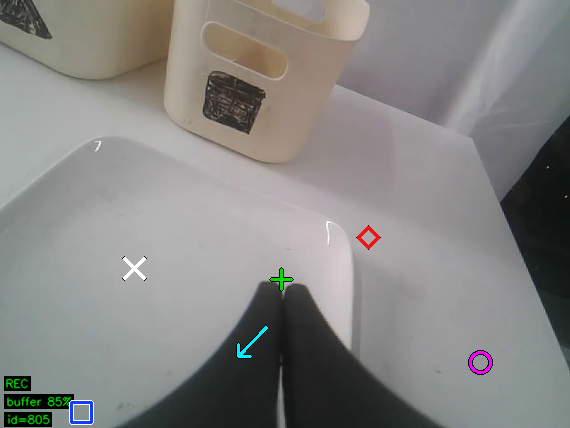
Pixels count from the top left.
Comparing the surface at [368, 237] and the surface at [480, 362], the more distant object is the surface at [368, 237].
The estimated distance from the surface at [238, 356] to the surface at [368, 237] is 36.6 cm.
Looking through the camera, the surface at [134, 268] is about 31.4 cm away.
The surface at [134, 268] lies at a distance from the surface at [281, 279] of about 11.2 cm.
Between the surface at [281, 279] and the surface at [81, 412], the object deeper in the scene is the surface at [281, 279].
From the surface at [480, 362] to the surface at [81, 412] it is 29.1 cm.
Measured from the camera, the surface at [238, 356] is 7.9 cm away.
